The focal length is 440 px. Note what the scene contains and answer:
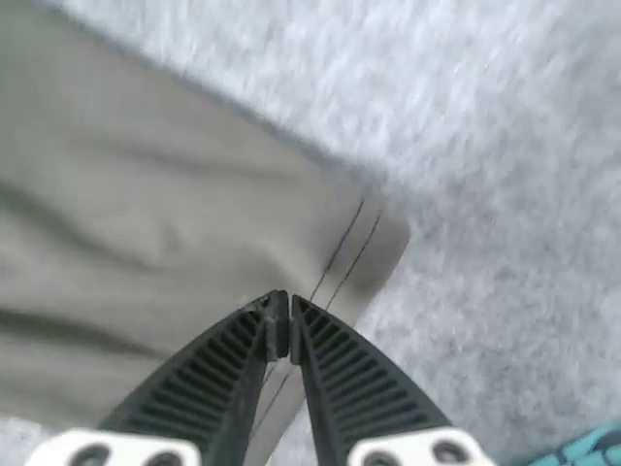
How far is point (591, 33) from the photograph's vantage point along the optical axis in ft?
0.490

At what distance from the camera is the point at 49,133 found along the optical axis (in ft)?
0.492

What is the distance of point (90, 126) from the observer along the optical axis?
150 mm

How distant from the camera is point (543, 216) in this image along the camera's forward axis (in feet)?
0.555

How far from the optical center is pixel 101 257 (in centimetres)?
16.4

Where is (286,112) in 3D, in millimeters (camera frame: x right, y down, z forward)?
(-12, -42, 152)

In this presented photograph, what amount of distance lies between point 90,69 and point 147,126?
0.024 meters

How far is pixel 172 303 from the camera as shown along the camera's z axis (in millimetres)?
167

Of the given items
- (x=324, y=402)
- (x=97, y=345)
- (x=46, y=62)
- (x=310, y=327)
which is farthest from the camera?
(x=97, y=345)

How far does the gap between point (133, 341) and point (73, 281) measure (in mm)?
31

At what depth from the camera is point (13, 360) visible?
0.168 m

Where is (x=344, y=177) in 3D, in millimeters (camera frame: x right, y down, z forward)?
(9, -21, 160)

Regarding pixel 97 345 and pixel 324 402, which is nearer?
pixel 324 402

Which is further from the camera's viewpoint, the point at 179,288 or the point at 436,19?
the point at 179,288

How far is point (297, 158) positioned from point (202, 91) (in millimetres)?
39

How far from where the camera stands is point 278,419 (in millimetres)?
189

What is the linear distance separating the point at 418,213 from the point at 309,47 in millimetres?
71

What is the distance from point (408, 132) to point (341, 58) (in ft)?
0.113

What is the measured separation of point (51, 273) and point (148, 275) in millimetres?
34

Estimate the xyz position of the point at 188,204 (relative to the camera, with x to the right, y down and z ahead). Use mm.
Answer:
(-48, -11, 160)

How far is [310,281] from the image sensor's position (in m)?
0.170

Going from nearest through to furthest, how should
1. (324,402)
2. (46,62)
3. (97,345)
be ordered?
(324,402) < (46,62) < (97,345)

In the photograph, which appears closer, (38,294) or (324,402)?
(324,402)
